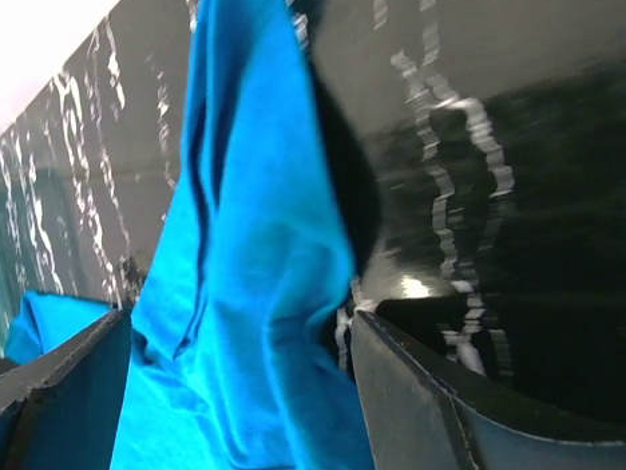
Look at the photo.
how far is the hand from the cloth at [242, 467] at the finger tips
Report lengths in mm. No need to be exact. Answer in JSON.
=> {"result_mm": 71}
